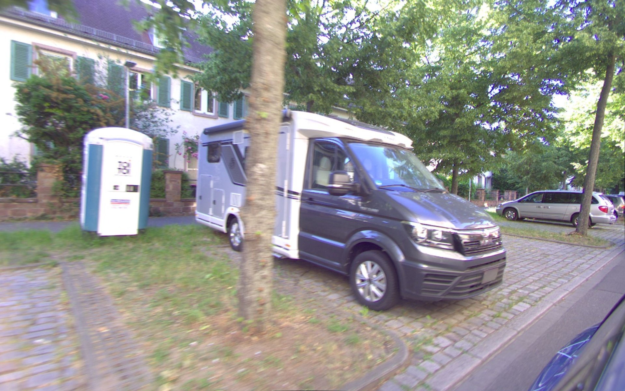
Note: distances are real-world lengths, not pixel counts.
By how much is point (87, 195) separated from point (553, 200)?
19.4m

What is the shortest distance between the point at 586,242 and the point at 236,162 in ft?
35.0

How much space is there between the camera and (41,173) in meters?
8.99

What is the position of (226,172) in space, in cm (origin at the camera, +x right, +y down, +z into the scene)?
(-178, -41, 703)

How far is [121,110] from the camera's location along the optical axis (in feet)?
34.9

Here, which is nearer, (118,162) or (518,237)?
(118,162)

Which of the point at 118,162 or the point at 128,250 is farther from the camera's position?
the point at 118,162

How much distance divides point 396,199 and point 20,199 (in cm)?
1002

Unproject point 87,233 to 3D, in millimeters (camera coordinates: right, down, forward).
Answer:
(-4333, 783, 6350)

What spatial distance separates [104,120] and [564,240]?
14575 mm

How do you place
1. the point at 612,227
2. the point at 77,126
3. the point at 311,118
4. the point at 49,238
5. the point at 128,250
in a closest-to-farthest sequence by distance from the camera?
the point at 311,118, the point at 128,250, the point at 49,238, the point at 77,126, the point at 612,227

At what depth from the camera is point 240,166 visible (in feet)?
21.4

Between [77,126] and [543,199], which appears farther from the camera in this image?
[543,199]

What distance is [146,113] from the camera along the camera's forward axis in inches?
513

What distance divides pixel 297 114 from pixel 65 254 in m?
4.65

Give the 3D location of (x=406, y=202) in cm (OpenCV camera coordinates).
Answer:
(113, 12, 370)

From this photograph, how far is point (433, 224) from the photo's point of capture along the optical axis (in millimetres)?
3592

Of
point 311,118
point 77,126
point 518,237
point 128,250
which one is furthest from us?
point 518,237

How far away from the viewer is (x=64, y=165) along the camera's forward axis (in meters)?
9.29

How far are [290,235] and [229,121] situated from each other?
2.91 m

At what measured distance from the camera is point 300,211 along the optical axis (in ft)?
16.6

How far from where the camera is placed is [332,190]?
160 inches

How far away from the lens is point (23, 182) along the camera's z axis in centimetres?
896
